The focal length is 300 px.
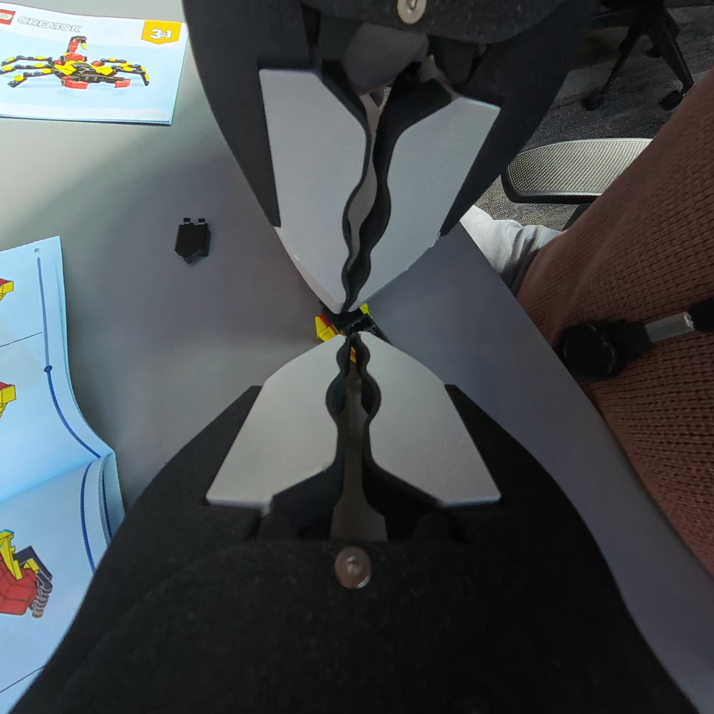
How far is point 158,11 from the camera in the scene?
231 mm

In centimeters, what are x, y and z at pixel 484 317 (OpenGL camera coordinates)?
(7.4, 2.3, -17.7)

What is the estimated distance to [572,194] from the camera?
357mm

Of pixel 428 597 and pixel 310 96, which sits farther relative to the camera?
pixel 310 96

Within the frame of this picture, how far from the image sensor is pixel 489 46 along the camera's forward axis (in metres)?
0.072

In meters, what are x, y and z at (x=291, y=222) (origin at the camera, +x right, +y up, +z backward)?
(-0.022, 0.045, -0.102)

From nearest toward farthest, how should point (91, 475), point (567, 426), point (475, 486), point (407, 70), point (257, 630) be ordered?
point (257, 630) < point (475, 486) < point (407, 70) < point (91, 475) < point (567, 426)

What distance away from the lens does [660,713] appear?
0.039 metres

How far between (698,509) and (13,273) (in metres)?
0.344

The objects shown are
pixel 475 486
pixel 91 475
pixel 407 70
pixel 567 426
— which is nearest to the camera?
pixel 475 486

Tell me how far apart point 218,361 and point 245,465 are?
100 mm

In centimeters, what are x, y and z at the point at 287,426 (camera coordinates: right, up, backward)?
(-1.8, -1.9, -8.0)

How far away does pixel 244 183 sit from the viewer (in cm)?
19.1

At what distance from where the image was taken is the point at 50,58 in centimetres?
20.7

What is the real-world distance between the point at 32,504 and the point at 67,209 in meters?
0.157

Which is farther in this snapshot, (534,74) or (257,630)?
(534,74)

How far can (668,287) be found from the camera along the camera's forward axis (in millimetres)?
132

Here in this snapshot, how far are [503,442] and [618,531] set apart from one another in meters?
0.130

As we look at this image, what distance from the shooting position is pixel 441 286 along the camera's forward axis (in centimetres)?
18.1

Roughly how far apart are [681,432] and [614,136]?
70.34 inches

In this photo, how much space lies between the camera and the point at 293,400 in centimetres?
8.8

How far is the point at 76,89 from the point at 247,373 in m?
0.232
